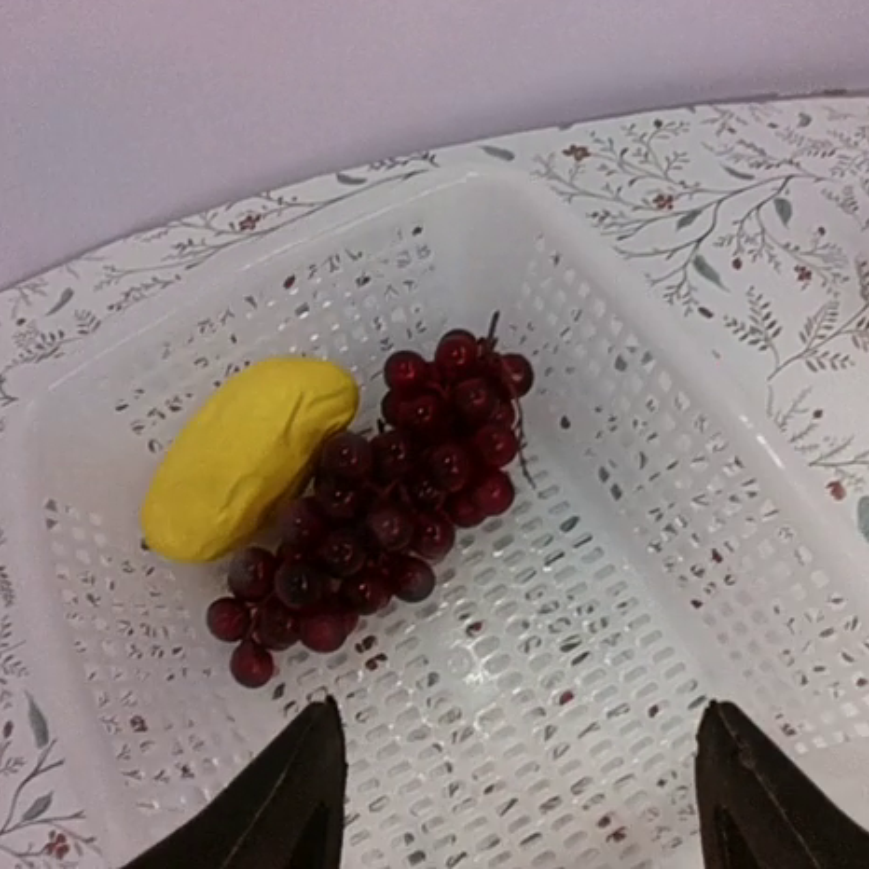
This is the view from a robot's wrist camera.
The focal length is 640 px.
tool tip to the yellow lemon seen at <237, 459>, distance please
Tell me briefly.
My estimate: 0.194 metres.

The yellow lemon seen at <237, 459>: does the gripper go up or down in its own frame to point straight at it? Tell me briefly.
Go down.

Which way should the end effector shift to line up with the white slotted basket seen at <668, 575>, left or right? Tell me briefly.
Looks like right.

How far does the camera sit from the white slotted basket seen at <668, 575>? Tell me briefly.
0.276 metres from the camera.

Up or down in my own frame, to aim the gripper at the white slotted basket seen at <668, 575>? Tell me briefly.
The gripper should go down.

